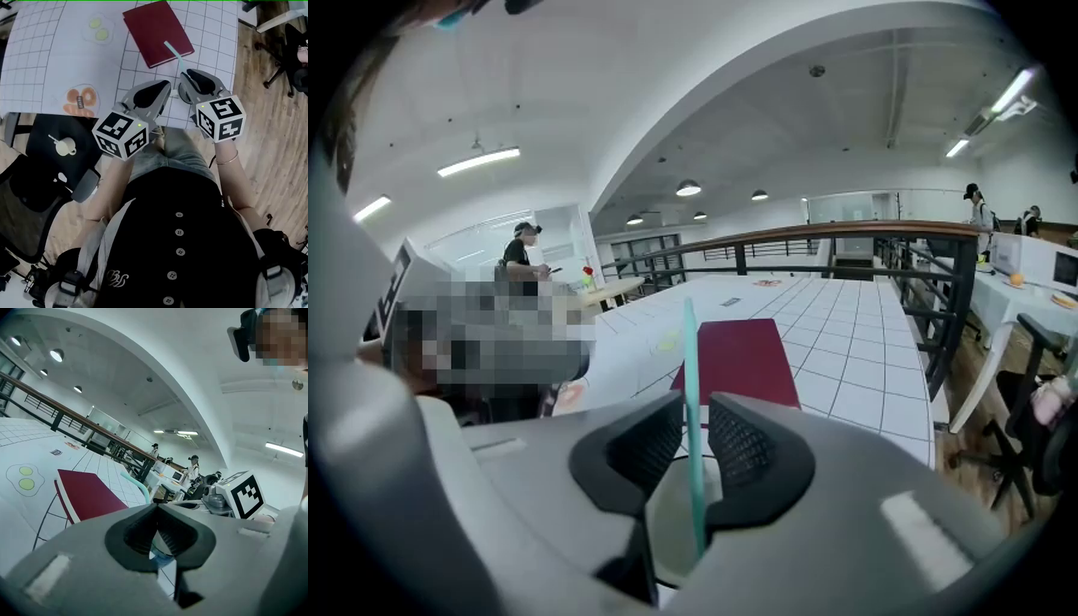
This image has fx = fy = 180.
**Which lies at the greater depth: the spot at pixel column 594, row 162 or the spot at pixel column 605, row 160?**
The spot at pixel column 594, row 162

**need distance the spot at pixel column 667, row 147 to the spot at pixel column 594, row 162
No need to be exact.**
159 centimeters

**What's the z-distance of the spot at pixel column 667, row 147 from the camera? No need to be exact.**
309 centimeters

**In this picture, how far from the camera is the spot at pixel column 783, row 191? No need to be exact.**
465 centimeters

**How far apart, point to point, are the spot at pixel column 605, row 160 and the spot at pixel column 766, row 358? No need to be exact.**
319 centimeters

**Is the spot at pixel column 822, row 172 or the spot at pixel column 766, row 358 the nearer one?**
The spot at pixel column 766, row 358

